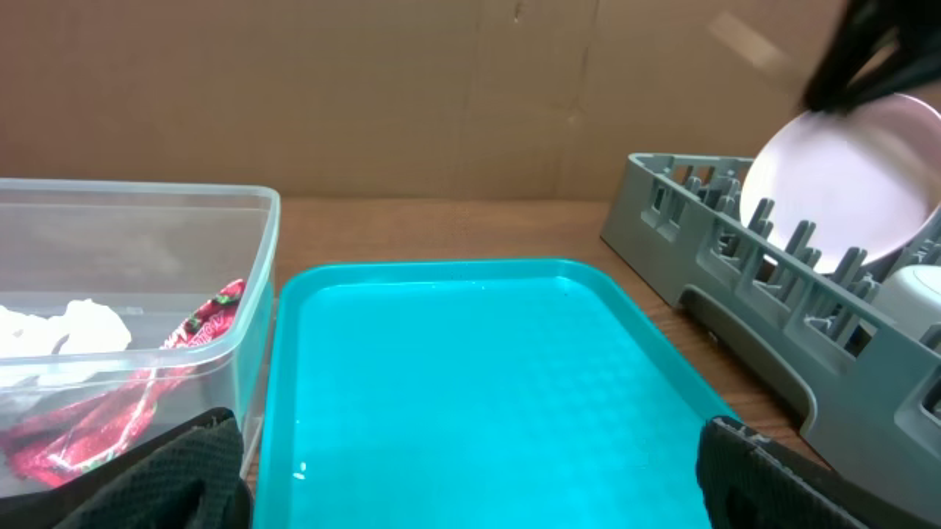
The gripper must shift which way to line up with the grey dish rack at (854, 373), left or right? right
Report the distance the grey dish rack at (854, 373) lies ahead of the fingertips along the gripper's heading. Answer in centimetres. 16.9
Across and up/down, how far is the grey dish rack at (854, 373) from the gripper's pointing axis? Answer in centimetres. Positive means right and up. 24.3, -12.1
